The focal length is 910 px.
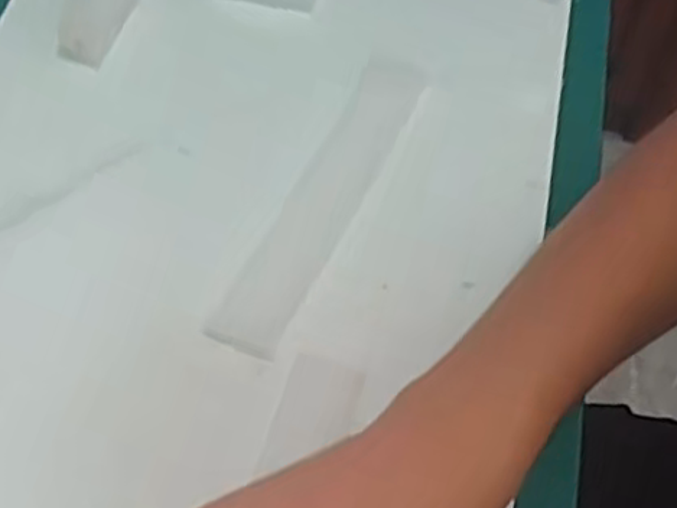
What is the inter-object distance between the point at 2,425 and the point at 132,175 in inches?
5.28

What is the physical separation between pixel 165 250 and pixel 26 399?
0.292ft

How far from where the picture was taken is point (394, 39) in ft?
1.59

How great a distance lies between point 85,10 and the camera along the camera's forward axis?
0.48m

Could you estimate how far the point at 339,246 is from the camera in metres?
0.41

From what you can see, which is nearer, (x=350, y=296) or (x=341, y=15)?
(x=350, y=296)

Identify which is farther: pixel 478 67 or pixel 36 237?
pixel 478 67

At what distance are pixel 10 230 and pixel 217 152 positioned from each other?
0.10 m

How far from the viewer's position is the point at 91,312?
1.280 ft

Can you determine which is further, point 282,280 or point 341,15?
point 341,15

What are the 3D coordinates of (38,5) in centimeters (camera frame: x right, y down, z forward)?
(-15.9, -13.1, 48.2)

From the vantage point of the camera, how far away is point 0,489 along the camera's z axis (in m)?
0.35

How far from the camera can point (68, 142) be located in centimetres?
44.8

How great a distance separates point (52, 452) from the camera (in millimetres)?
364

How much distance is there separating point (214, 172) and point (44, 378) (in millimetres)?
127

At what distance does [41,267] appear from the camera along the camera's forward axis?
40.6 centimetres

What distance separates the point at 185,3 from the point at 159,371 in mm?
214

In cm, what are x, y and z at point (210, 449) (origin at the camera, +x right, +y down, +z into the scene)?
(-5.3, 8.1, 37.2)

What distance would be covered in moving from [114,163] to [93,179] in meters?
0.01

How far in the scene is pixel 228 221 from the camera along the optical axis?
16.59 inches

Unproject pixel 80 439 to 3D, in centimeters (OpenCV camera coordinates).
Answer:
(-10.6, 7.6, 36.8)
